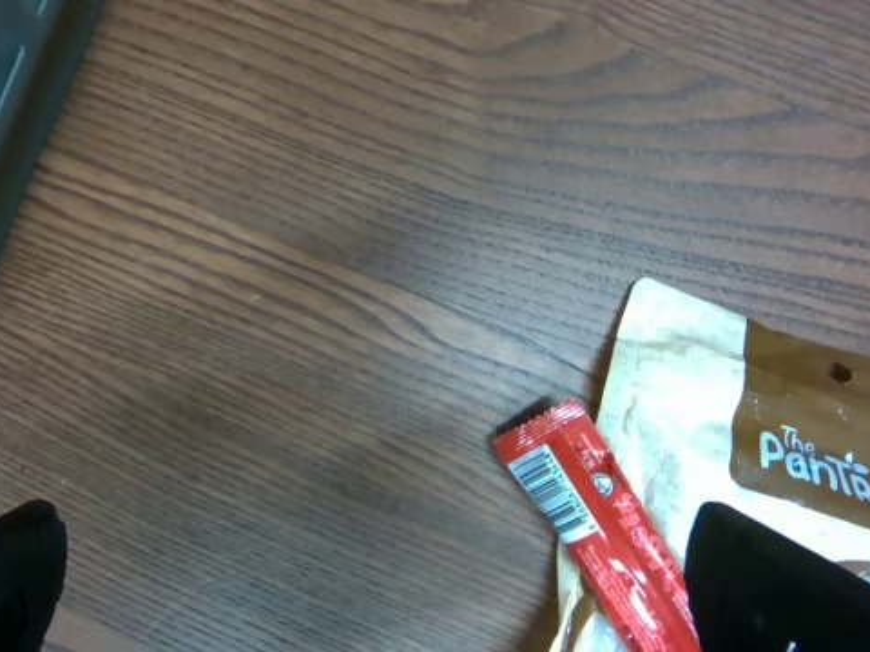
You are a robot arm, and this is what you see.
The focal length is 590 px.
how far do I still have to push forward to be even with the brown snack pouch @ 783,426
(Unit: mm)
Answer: ~94 mm
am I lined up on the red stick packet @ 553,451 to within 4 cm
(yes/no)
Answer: no
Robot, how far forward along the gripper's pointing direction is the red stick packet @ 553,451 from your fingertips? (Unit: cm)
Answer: ~9.5 cm
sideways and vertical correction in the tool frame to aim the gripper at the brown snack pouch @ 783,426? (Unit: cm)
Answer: right 14.3 cm, then down 4.6 cm
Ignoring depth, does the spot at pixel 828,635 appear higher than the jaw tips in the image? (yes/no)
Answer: no
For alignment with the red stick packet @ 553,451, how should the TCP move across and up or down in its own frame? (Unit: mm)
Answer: right 65 mm, then down 57 mm
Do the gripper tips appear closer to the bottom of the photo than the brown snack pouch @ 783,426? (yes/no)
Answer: yes
